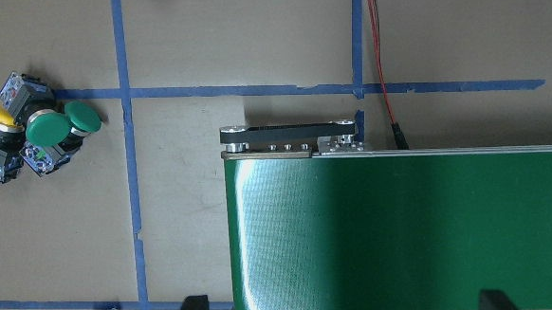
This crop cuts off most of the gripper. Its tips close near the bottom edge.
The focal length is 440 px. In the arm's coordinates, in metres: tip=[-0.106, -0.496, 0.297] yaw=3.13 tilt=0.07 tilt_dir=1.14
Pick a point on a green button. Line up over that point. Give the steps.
Green button: pixel (82, 117)
Going straight down, the gripper lands at: (327, 165)
Gap right in the image ≈ -0.242 m
Gap up in the image ≈ 0.037 m
Image right, in the arm's axes = (cos(yaw), sin(yaw)) = (cos(3.13), sin(3.13)) = (-1.000, 0.012)
Image up, in the arm's axes = (-sin(yaw), cos(yaw)) = (-0.012, -1.000)
Move = gap right × image right + gap up × image up = -0.242 × (-1.000, 0.012) + 0.037 × (-0.012, -1.000) = (0.242, -0.040) m
Target = tip + move = (-0.106, -0.496) + (0.242, -0.040) = (0.136, -0.536) m
Distance to move = √(0.242² + (-0.040)²) = 0.245 m
Lined up before the move (within 0.02 m)? 0.245 ≥ 0.02, so no
